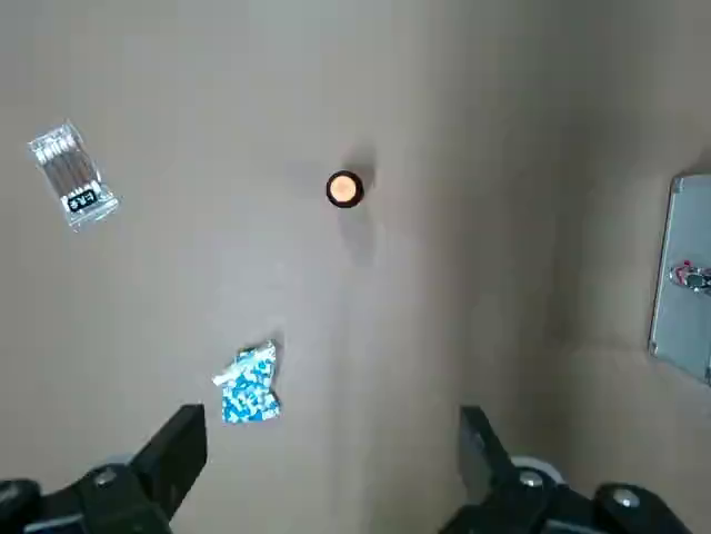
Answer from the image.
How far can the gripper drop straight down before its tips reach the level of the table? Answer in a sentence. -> The tips are 449 millimeters up.
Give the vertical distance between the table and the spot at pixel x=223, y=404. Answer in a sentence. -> It's 20 millimeters up.
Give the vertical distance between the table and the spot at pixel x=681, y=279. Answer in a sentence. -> It's 46 millimeters up.
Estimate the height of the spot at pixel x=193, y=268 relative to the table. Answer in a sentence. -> It's 0 millimeters up.
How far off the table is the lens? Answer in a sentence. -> The camera is at 595 millimeters.
